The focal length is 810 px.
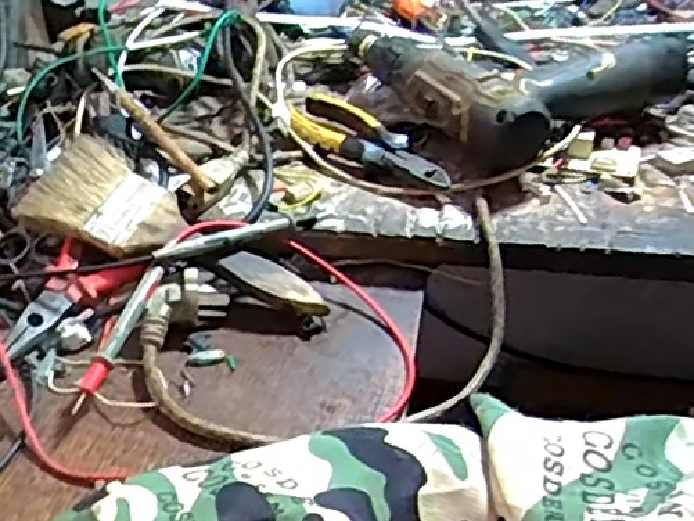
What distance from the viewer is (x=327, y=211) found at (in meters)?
0.54

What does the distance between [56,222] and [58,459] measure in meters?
0.15

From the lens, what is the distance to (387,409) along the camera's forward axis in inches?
17.12

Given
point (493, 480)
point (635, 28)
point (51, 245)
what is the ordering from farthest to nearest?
point (635, 28) → point (51, 245) → point (493, 480)

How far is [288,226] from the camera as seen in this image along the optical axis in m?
0.51

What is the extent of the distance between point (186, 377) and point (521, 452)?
0.663ft

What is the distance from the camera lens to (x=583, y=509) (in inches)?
11.67

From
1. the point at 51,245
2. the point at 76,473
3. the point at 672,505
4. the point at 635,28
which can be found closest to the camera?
the point at 672,505

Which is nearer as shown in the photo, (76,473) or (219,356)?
(76,473)

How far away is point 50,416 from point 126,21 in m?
0.41

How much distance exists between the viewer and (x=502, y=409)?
352 mm

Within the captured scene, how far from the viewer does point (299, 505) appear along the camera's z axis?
0.29m

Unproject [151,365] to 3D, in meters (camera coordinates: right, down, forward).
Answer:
(-0.109, 0.058, 0.446)

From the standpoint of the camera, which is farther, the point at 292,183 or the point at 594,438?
the point at 292,183

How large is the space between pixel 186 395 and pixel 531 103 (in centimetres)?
29.7

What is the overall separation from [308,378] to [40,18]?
513 millimetres

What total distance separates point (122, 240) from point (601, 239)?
0.983 feet

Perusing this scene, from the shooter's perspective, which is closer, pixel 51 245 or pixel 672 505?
pixel 672 505

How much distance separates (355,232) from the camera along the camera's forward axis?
0.53m

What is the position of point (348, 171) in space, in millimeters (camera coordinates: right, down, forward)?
(1, -64, 583)

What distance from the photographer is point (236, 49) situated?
677 mm

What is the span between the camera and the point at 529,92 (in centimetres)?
57.1

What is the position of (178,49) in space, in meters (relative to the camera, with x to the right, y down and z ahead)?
(-0.144, -0.179, 0.680)
